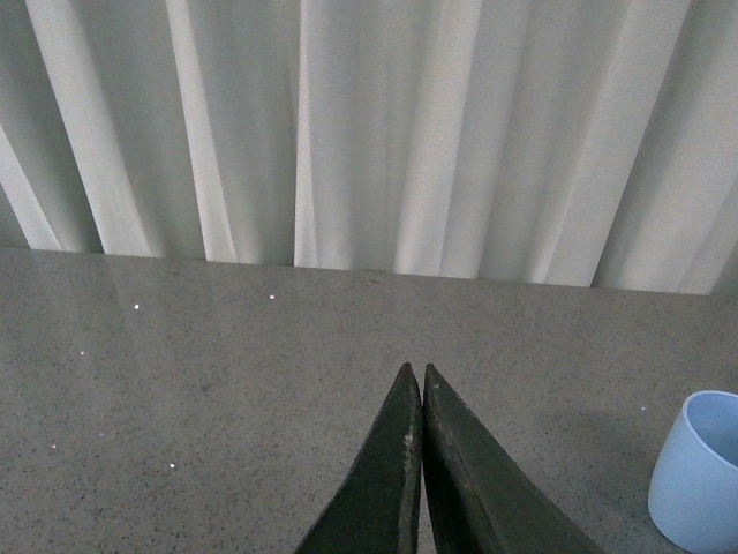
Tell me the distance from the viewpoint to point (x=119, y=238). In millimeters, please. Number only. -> 672
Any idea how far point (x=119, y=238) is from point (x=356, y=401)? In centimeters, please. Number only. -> 45.5
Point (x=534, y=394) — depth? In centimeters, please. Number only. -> 46.6
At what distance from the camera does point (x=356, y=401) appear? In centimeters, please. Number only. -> 45.2
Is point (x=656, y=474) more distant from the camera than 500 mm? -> no
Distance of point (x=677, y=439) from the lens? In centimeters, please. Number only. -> 32.6
